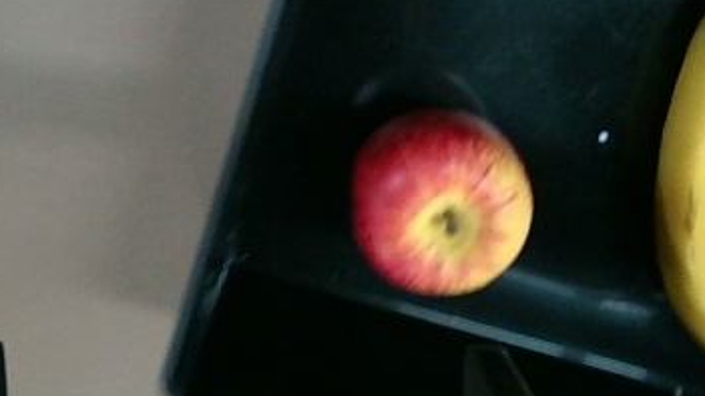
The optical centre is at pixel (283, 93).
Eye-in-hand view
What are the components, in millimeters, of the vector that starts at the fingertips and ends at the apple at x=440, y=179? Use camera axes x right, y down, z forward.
(69, -30, 128)
